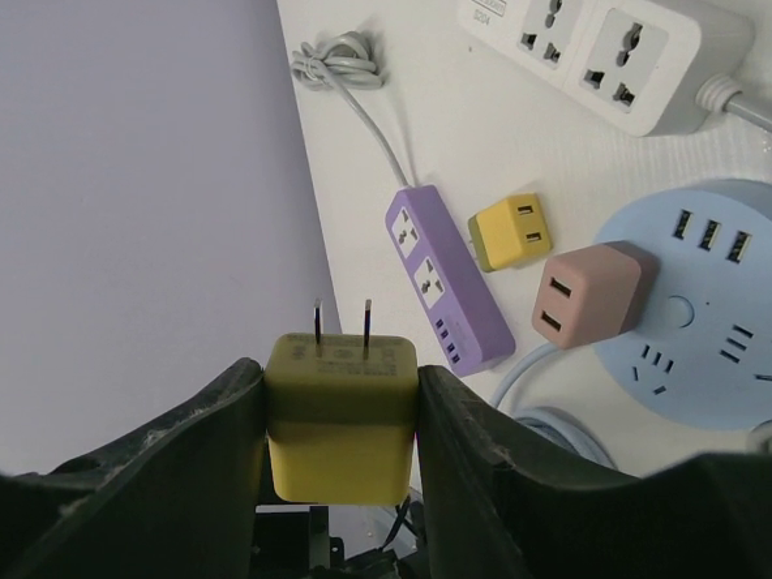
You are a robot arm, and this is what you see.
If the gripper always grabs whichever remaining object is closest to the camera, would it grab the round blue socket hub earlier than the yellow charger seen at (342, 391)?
no
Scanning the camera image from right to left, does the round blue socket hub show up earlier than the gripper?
yes
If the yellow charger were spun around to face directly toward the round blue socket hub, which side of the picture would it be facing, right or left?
right
